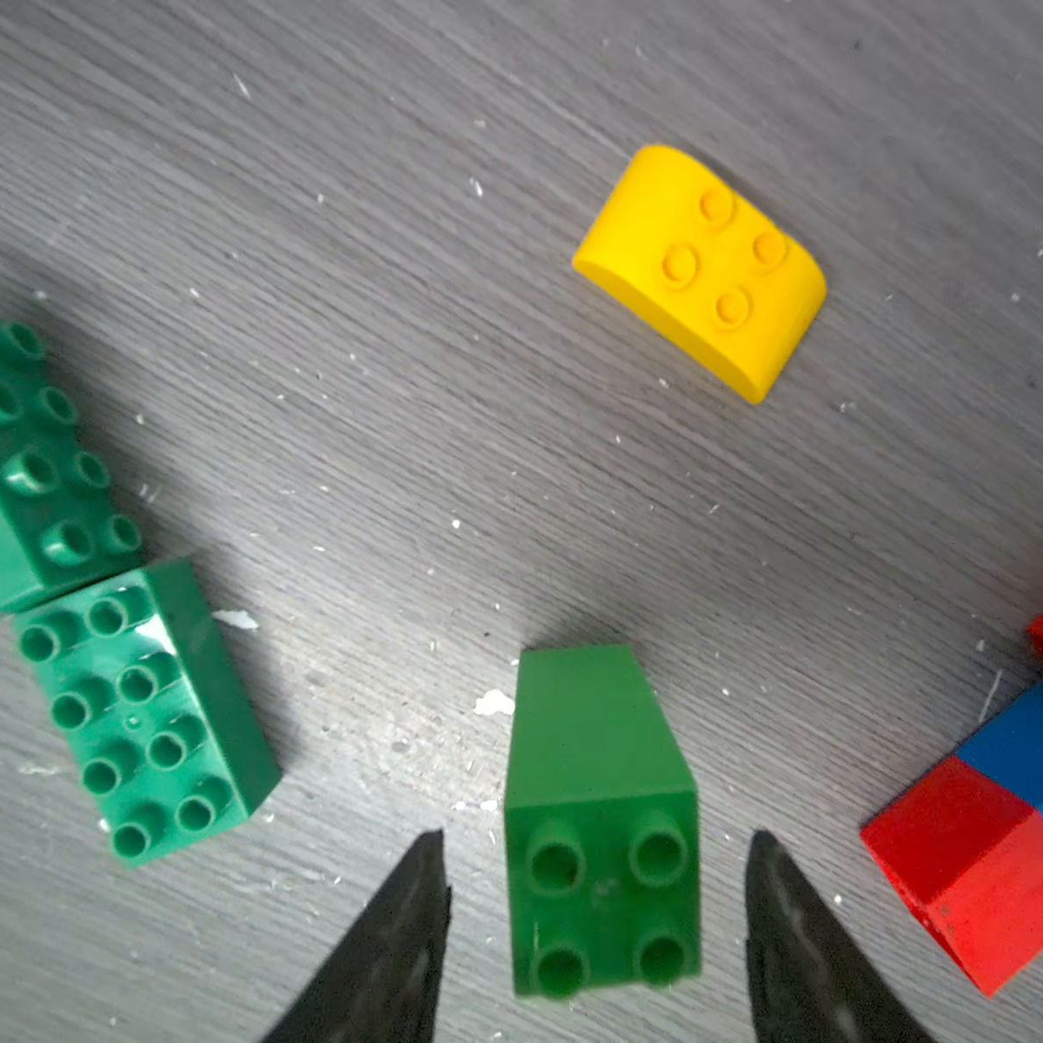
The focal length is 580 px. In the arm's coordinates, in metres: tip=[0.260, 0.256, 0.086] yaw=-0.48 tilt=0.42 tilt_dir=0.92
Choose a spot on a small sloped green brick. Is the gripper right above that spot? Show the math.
Small sloped green brick: pixel (603, 814)
Spot straight below the gripper: (612, 859)
Gap right in the picture: about -0.002 m
Gap up in the picture: about 0.010 m
Picture right, in the arm's axes = (cos(yaw), sin(yaw)) = (cos(-0.48), sin(-0.48)) = (0.887, -0.462)
Picture up, in the arm's axes = (-sin(yaw), cos(yaw)) = (0.462, 0.887)
Move = gap right * picture right + gap up * picture up = -0.002 * (0.887, -0.462) + 0.010 * (0.462, 0.887) = (0.003, 0.010) m
New position = tip + move = (0.260, 0.256) + (0.003, 0.010) = (0.263, 0.266) m
Length of the move = sqrt(0.003^2 + 0.010^2) = 0.010 m
Lined up (within 0.02 m)? 0.010 < 0.02, so yes
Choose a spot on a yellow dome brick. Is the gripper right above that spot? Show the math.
Yellow dome brick: pixel (699, 271)
Spot straight below the gripper: (612, 859)
Gap right in the picture: about 0.024 m
Gap up in the picture: about 0.105 m
Picture right, in the arm's axes = (cos(yaw), sin(yaw)) = (cos(-0.48), sin(-0.48)) = (0.887, -0.462)
Picture up, in the arm's axes = (-sin(yaw), cos(yaw)) = (0.462, 0.887)
Move = gap right * picture right + gap up * picture up = 0.024 * (0.887, -0.462) + 0.105 * (0.462, 0.887) = (0.070, 0.082) m
New position = tip + move = (0.260, 0.256) + (0.070, 0.082) = (0.330, 0.338) m
Length of the move = sqrt(0.070^2 + 0.082^2) = 0.108 m
Lined up (within 0.02 m)? 0.108 >= 0.02, so no
